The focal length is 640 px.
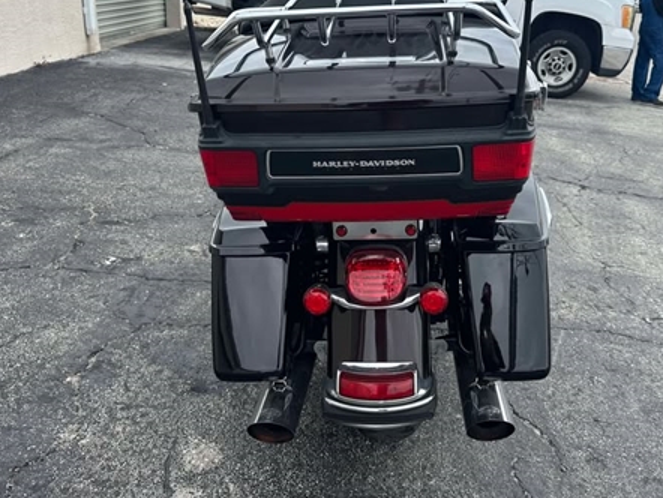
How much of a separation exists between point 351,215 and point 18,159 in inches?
170

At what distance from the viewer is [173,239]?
4190 mm

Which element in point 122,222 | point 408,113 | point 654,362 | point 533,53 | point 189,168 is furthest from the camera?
point 533,53

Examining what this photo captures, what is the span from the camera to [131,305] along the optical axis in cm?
345

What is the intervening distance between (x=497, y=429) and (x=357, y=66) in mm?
1211

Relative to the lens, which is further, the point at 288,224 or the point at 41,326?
the point at 41,326

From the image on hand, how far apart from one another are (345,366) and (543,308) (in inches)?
27.0

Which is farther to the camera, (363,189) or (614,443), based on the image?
(614,443)

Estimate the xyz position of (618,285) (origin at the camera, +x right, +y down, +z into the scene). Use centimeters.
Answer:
(173, 22, 377)

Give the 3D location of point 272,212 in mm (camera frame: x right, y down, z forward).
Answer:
(-179, -114, 1963)

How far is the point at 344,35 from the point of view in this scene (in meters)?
2.46

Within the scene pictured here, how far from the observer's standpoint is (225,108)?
1844 millimetres

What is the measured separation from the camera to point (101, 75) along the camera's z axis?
8415mm

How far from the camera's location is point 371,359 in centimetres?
204

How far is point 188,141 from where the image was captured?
6108 mm

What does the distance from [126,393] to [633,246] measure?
3346 mm

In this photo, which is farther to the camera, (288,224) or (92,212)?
(92,212)

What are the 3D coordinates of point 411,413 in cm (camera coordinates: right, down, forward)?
(25, 52, 203)

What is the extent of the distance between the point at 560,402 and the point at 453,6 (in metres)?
1.82

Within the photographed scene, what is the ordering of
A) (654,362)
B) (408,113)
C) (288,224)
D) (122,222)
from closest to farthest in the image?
(408,113), (288,224), (654,362), (122,222)

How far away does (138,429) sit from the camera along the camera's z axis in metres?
2.61

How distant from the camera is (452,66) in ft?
5.92

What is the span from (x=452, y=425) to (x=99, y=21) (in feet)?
32.5
